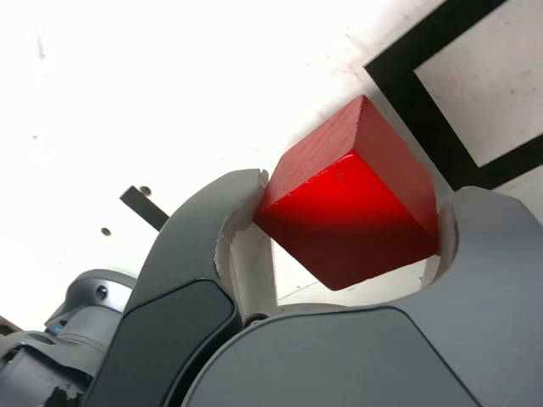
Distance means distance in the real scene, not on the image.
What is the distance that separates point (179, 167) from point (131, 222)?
73 mm

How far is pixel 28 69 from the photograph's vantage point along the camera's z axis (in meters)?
0.209

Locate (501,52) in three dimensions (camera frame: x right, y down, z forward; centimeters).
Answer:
(11.3, -7.4, 15.9)

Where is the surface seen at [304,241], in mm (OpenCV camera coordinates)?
(11, 12, 107)

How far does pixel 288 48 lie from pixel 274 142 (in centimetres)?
5.4

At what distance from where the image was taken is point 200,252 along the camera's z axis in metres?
0.082

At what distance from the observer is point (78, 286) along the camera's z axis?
302 millimetres

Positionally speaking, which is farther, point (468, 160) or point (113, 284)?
point (113, 284)

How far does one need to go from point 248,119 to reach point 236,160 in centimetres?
2.9

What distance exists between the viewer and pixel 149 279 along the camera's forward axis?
0.253 feet

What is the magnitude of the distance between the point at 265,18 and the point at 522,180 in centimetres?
17.1

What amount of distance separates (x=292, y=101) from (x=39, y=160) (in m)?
0.198

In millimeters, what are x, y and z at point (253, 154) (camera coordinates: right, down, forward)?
(-10, -32, 213)

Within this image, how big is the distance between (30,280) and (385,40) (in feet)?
1.253

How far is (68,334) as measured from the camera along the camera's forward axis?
10.78 inches

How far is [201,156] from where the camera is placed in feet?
0.723

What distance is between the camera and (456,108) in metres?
0.176

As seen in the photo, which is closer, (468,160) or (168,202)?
(468,160)

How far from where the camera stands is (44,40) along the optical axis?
0.197 meters

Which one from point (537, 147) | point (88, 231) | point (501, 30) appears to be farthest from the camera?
point (88, 231)

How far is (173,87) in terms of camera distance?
0.198 meters

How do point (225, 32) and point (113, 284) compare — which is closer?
point (225, 32)

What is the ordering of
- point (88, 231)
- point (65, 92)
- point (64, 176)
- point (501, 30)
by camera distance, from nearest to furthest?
point (501, 30), point (65, 92), point (64, 176), point (88, 231)
